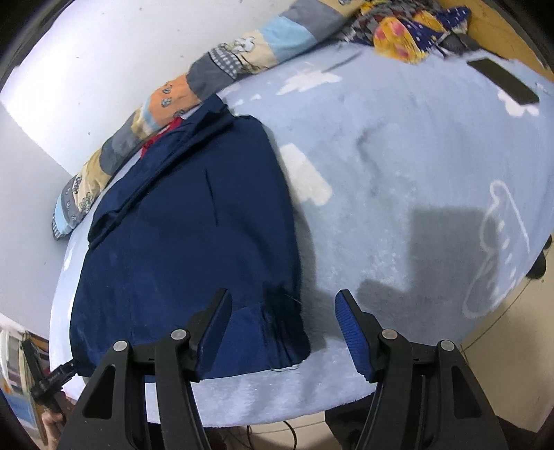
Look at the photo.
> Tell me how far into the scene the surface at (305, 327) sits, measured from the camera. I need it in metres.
It's about 0.145 metres away.
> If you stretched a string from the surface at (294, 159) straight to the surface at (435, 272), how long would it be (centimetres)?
approx 17.2 centimetres
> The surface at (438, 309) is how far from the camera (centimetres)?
About 11.1 centimetres from the camera.
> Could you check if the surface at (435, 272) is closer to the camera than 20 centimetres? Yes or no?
yes
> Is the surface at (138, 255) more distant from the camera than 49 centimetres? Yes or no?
no
